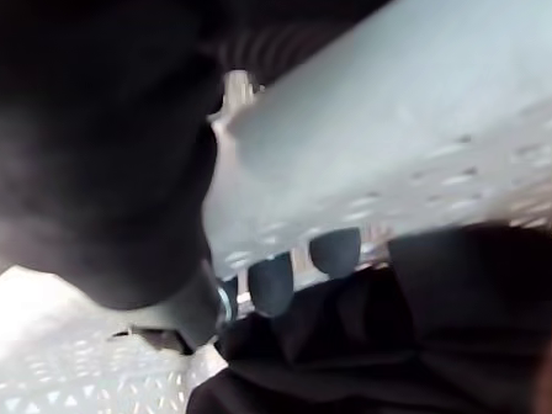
> How do the spot at x=192, y=351 and the black cloth at pixel x=397, y=375 compare, which is closer to the camera? Tell me briefly.
It looks like the spot at x=192, y=351 is nearer.
> How far does the camera sit from the spot at x=414, y=300? Tell me briefly.
Estimated at 15.1 centimeters.
> Check whether the distance from the camera to the spot at x=137, y=381 is below 14 centimeters. Answer yes or no.
no
> depth from camera for the spot at x=440, y=238
Tell me briefly.
15.0 centimeters, roughly.
> The black cloth at pixel x=397, y=375 and the spot at x=500, y=69: distance? Tell me briefly.
Just about 12.8 centimeters.
